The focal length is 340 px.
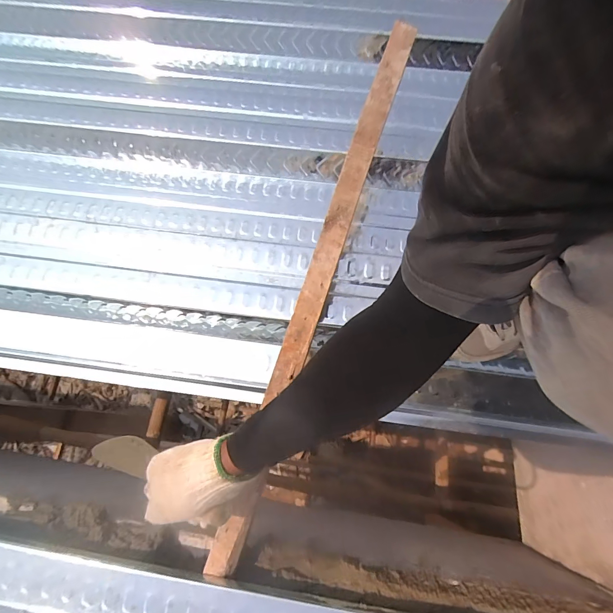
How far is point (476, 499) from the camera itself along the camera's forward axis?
151.6 centimetres

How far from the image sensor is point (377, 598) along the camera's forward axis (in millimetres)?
437

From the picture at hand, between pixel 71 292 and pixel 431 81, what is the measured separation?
2.813ft

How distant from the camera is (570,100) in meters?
0.135

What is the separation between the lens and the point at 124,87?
711mm

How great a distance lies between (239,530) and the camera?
16.86 inches

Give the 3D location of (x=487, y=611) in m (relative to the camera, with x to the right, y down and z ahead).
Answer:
(0.232, 0.392, 0.439)

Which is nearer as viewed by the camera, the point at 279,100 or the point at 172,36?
the point at 279,100

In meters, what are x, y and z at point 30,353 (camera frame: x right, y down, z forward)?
(-0.446, 0.076, 0.551)

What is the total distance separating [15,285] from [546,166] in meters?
0.698

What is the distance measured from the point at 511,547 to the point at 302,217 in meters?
0.826

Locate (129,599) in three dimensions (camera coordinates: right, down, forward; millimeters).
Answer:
(-218, 361, 421)

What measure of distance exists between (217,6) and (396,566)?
1.179 metres

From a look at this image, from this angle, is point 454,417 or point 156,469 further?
point 454,417

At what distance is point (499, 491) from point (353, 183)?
1.640 meters

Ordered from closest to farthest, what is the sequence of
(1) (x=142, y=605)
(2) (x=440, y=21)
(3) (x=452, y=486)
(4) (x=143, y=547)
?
1. (1) (x=142, y=605)
2. (4) (x=143, y=547)
3. (2) (x=440, y=21)
4. (3) (x=452, y=486)

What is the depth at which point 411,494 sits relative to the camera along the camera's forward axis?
60.83 inches

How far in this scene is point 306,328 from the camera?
46.2 centimetres

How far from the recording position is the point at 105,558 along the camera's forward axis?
0.422 metres

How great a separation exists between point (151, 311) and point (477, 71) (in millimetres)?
528

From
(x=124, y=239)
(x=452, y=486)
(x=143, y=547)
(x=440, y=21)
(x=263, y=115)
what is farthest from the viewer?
(x=452, y=486)

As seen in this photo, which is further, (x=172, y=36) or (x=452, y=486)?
(x=452, y=486)

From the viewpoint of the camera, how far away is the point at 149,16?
2.615 ft
